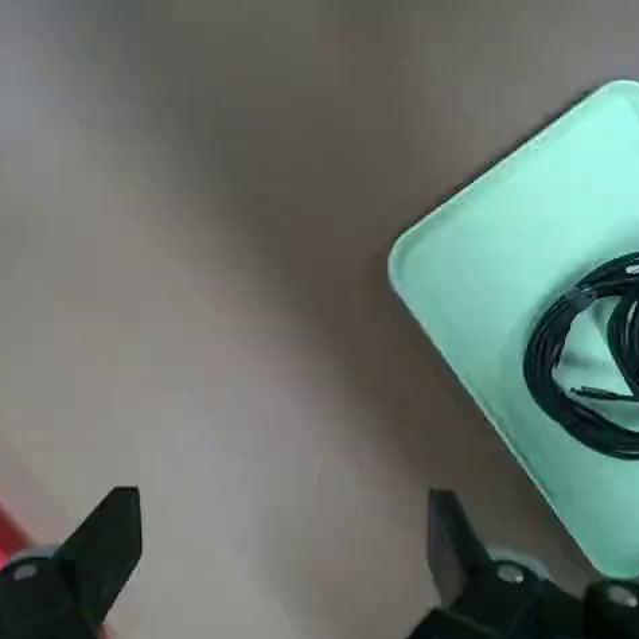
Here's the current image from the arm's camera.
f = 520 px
Determine the left-right offset of the pale mint-green tray located at (606, 184) from the fingertips. Give it in cm.

It comes to 24.7 centimeters right.

In the approach direction, what's the distance between the fingertips and the pale mint-green tray located at (606, 184)? Give it in cm.

Close to 30.2 centimeters.

